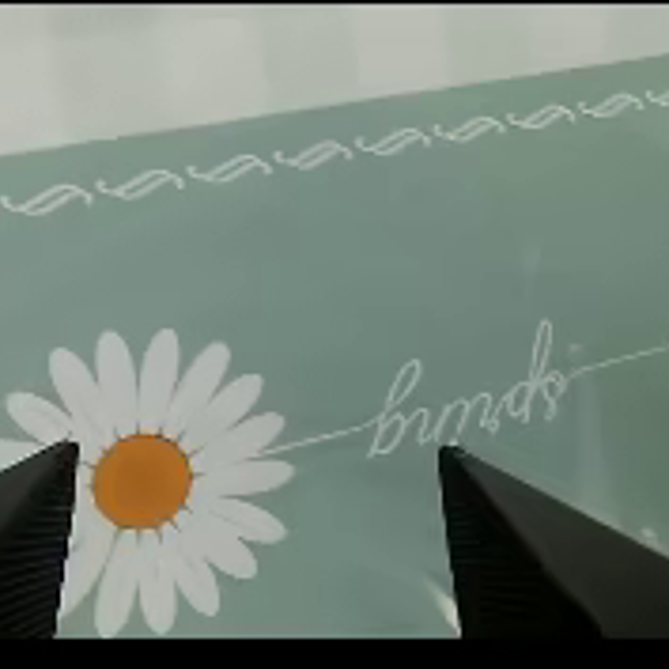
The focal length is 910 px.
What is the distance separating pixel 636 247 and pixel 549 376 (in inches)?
2.84

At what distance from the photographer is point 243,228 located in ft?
1.165

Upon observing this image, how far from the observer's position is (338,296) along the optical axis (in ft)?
1.221

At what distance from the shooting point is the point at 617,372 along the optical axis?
16.75 inches

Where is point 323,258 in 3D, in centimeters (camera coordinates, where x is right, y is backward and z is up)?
(-0.5, -36.8, 3.1)

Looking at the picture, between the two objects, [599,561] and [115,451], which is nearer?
[599,561]

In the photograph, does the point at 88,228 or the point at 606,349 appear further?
the point at 606,349

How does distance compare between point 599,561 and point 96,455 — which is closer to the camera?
point 599,561

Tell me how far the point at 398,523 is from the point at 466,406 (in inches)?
2.30

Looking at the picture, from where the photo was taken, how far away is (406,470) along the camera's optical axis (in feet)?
1.278

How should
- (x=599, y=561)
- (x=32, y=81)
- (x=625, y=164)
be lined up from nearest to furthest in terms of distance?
(x=599, y=561) < (x=32, y=81) < (x=625, y=164)

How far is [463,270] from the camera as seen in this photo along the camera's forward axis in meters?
0.392

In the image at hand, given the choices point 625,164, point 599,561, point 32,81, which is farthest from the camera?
point 625,164

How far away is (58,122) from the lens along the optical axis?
326 mm

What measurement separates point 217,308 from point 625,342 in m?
0.193

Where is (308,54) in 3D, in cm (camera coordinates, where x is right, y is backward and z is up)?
(-1.0, -35.9, 11.1)

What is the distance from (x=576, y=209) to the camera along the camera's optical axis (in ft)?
1.345

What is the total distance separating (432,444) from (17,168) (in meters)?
0.203

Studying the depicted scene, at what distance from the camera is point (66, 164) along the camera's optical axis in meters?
0.328

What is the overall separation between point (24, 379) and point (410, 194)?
0.563 feet

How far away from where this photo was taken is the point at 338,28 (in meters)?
0.363

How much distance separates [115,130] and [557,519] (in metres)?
0.277

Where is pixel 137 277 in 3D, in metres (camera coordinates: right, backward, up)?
(-0.075, -0.341, 0.022)
